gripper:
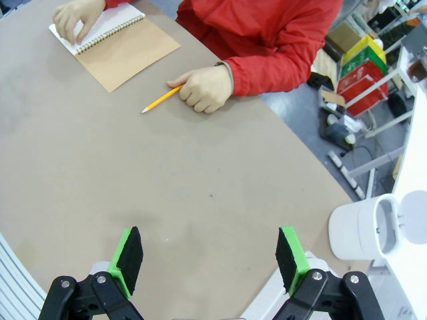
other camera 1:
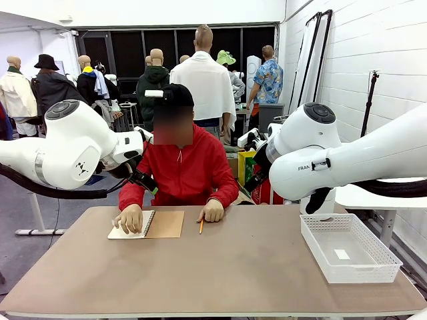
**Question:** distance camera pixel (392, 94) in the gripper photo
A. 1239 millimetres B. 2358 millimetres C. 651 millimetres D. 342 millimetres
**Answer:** B.

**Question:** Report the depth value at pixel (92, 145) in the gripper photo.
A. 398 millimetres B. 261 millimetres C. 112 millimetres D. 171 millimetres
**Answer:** A.

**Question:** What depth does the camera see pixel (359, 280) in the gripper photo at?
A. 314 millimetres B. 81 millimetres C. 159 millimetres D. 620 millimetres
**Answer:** B.

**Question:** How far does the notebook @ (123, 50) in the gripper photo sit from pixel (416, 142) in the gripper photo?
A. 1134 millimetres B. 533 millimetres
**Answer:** A.

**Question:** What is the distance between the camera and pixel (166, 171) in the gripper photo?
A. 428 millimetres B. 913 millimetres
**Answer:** A.

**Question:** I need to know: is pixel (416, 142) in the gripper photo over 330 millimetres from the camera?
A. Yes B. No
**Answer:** A.

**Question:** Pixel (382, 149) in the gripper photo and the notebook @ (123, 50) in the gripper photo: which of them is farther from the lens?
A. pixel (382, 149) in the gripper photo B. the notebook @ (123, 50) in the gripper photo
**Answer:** A.

